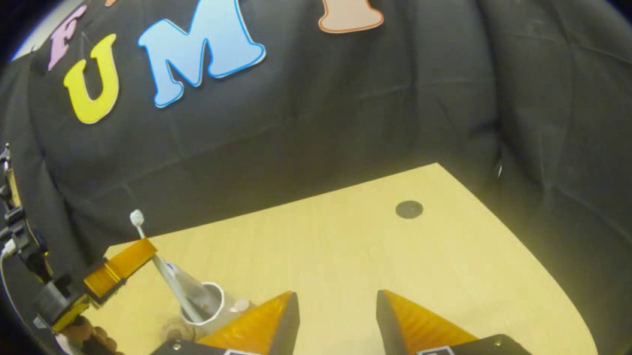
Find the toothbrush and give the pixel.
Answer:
[138, 219]

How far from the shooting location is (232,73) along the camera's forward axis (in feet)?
1.692

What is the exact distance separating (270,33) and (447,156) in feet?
1.890

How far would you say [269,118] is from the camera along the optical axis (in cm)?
56.8

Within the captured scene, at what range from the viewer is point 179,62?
0.502m

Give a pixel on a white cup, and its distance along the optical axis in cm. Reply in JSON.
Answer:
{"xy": [208, 306], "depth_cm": 25.2}

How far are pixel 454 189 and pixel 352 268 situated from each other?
0.317 m

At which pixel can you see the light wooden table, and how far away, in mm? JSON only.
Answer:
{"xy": [380, 254], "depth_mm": 380}

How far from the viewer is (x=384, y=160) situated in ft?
2.082

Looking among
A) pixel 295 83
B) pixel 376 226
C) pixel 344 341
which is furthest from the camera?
pixel 295 83

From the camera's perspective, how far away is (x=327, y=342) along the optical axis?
25.2 cm

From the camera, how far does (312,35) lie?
47.5cm

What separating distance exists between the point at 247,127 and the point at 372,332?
541 millimetres

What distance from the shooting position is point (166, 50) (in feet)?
1.582

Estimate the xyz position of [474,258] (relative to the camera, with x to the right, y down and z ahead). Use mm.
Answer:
(250, 136, 313)

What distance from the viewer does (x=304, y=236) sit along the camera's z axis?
0.469m

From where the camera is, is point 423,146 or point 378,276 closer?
point 378,276

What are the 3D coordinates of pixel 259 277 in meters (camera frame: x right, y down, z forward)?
(-0.102, 0.193, 0.392)

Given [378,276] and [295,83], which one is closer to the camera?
[378,276]

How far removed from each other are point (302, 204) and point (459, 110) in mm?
496
